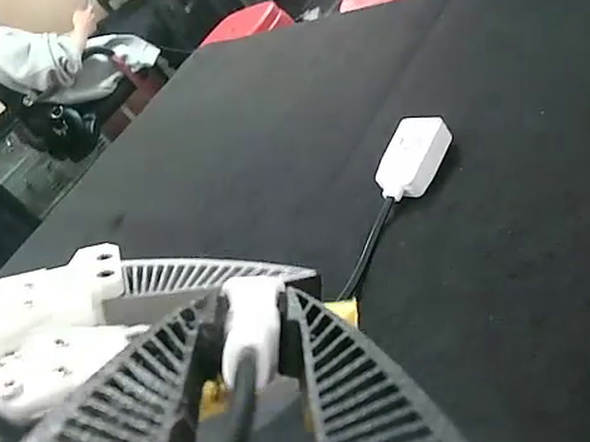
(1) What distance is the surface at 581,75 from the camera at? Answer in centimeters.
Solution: Approx. 33.8 cm.
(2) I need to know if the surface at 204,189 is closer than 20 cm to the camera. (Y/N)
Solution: N.
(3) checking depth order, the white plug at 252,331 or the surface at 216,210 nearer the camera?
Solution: The white plug at 252,331.
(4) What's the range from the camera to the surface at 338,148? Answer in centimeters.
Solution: Approx. 42.5 cm.
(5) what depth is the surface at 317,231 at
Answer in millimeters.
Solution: Approx. 380 mm.
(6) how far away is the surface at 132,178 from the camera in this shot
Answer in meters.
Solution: Approx. 0.598 m.
